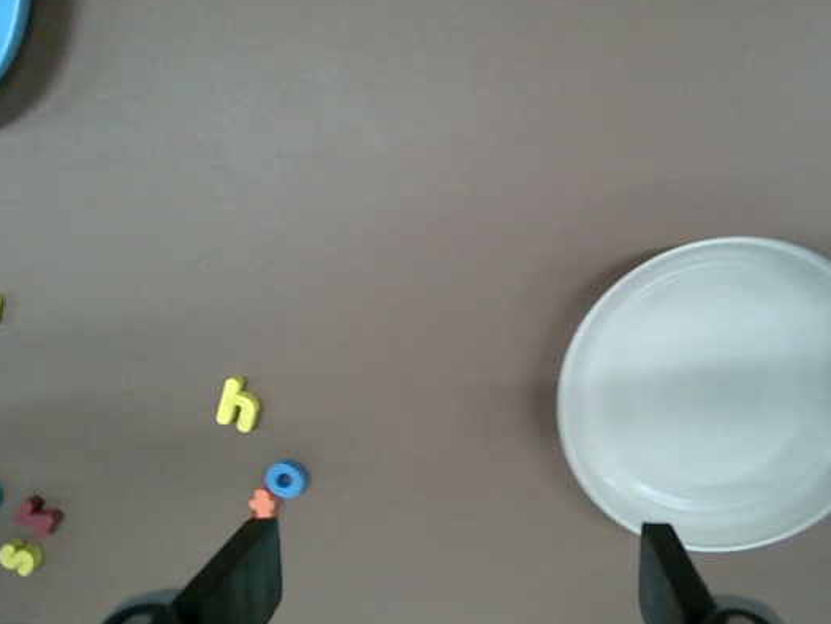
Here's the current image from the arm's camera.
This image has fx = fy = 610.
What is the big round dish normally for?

It is normally used for serving or holding food.

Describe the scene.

A large white plate sits on the right of a plain grey-brown surface, with small colourful letter-shaped pieces scattered at the lower left. Two dark gripper fingers reach in from the bottom edge. Part of a blue rounded object shows in the top left corner.

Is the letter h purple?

No, the letter h is yellow.

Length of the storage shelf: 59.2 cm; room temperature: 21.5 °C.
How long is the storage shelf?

59.2 cm

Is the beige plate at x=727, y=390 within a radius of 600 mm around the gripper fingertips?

yes

